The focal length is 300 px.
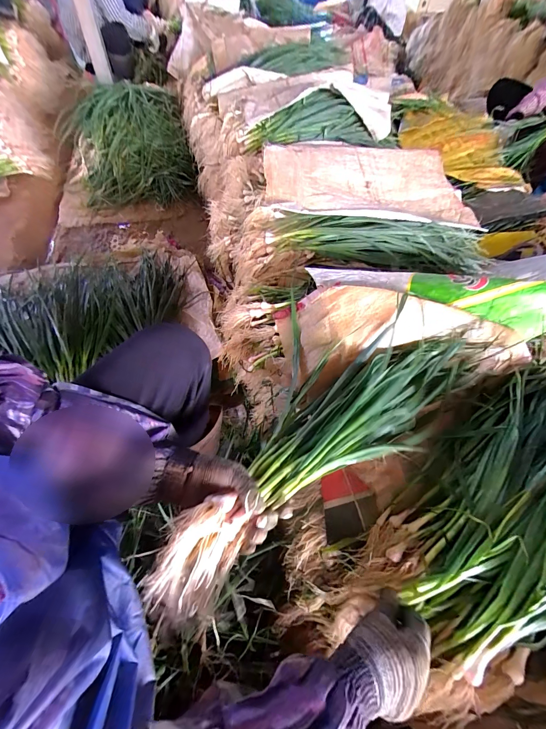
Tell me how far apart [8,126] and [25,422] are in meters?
2.035

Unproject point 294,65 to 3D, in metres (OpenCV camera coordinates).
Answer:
(0.091, -1.239, 1.255)

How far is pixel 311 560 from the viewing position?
477 millimetres

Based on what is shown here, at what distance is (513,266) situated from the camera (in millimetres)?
1058

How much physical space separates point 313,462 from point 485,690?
0.325 meters

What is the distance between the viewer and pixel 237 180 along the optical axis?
0.949 meters

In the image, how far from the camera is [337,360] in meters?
0.552

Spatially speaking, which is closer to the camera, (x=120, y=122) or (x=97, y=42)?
(x=120, y=122)

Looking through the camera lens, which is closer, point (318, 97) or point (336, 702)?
point (336, 702)

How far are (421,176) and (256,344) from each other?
816 mm

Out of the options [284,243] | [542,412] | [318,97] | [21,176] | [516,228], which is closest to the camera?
[542,412]

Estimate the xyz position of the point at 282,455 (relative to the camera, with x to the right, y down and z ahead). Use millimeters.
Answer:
(13, 122, 403)

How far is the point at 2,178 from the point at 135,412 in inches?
74.85

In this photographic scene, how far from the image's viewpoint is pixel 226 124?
3.371ft

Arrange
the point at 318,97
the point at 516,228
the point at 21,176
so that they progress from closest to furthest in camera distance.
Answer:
the point at 318,97 → the point at 516,228 → the point at 21,176

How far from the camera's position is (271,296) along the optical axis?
693 millimetres

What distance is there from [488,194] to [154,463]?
179.0 cm

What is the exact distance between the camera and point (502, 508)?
0.419 m

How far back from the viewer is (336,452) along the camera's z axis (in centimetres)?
40.8

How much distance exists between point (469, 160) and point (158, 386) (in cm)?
182.0

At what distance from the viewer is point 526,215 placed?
1.349 m

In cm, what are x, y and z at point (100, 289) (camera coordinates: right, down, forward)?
(-53.7, -23.3, 94.0)
